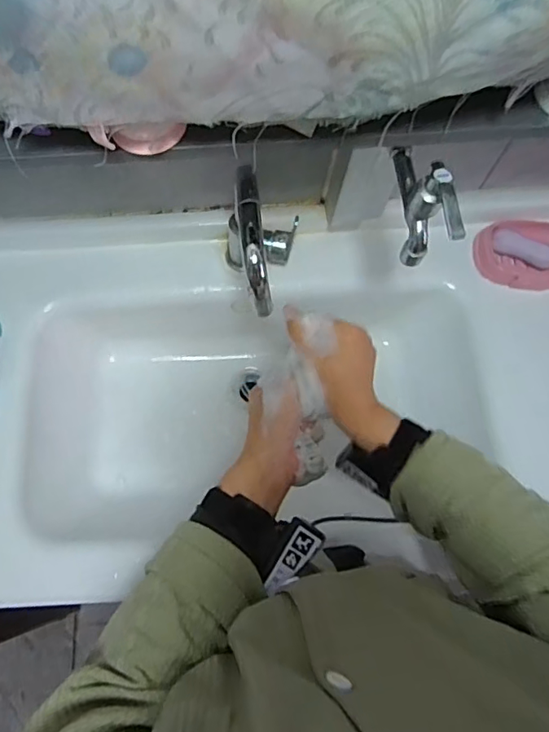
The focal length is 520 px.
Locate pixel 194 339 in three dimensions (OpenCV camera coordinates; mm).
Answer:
(-131, -43, 815)

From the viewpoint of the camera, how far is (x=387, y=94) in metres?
0.383

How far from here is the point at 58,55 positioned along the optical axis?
1.070 feet

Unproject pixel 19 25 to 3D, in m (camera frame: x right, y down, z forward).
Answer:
(-0.161, -0.214, 0.303)

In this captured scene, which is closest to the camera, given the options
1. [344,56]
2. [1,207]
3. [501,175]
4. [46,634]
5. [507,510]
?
[344,56]

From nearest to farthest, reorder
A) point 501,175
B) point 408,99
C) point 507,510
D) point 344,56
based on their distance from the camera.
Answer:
1. point 344,56
2. point 408,99
3. point 507,510
4. point 501,175

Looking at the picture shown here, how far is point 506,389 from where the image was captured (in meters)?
0.730

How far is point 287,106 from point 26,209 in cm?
45.6

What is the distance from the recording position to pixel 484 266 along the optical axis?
0.752 m

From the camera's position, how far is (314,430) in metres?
0.504

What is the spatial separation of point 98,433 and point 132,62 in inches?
21.61

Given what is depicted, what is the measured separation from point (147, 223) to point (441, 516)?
1.766 feet

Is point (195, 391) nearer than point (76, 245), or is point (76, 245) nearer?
point (76, 245)

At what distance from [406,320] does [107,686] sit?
1.972 ft

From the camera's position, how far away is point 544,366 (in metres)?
0.728

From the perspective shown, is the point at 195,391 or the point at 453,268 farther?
the point at 195,391

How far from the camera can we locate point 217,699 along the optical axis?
33.0 centimetres

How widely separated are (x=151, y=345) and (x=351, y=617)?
530mm

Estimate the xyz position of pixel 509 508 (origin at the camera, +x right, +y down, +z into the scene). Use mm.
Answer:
(188, 115, 454)

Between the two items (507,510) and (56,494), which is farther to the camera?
(56,494)

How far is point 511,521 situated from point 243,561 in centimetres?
21.7

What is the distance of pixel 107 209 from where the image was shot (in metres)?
0.714

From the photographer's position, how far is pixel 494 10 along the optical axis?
319 mm
